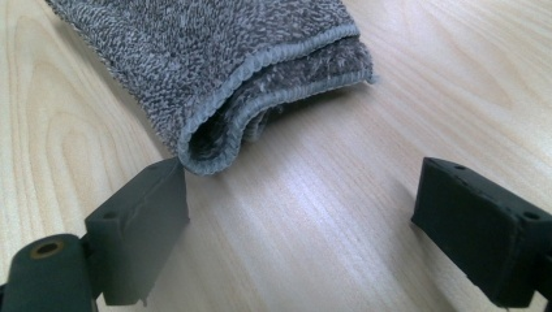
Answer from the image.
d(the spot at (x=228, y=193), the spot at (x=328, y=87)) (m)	0.053
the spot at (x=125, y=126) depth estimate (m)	0.122
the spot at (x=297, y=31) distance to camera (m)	0.098
